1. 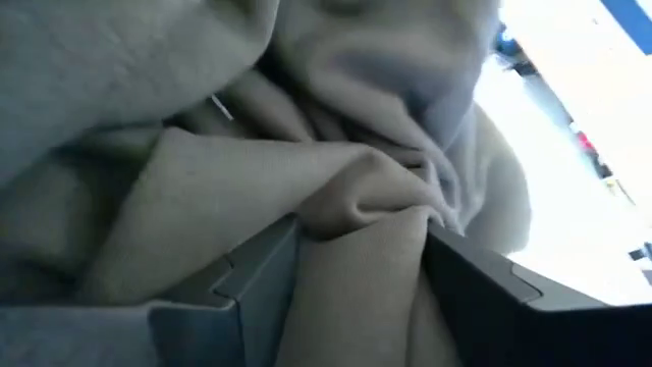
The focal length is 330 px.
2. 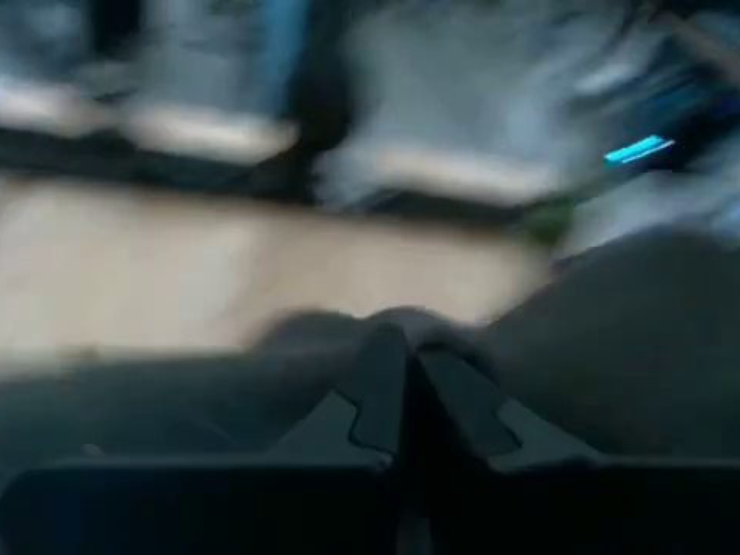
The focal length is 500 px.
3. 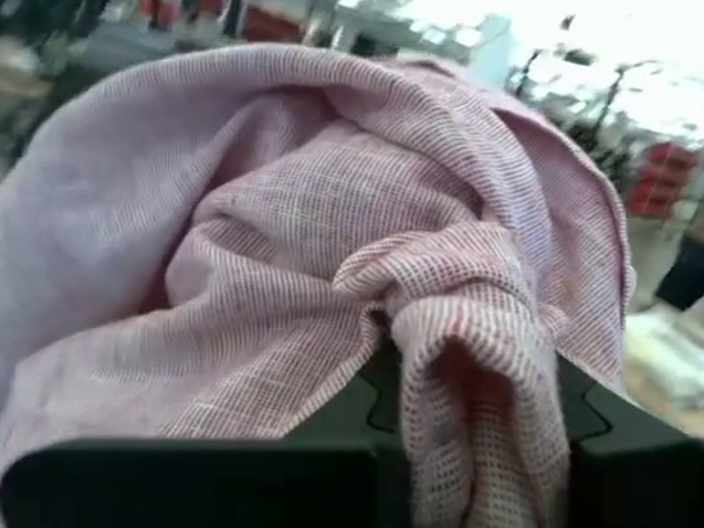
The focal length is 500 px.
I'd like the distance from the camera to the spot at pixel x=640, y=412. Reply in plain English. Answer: 0.060 m, roughly.
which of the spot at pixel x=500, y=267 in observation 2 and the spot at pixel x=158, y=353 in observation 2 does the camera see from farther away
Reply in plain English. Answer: My answer is the spot at pixel x=500, y=267 in observation 2.
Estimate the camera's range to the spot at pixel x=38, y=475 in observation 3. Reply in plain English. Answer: The camera is 0.038 m from the spot at pixel x=38, y=475 in observation 3.
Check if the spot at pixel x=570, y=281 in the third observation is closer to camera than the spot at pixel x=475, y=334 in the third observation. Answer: No.
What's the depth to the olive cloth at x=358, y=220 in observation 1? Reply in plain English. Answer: Roughly 0.094 m from the viewpoint.
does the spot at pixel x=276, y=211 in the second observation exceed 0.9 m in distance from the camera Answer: No.
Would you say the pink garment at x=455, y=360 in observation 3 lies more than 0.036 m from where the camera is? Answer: Yes.
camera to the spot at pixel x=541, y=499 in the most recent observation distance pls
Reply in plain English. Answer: The depth is 0.063 m.
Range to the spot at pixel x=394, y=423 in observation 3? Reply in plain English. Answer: Looks like 0.061 m.
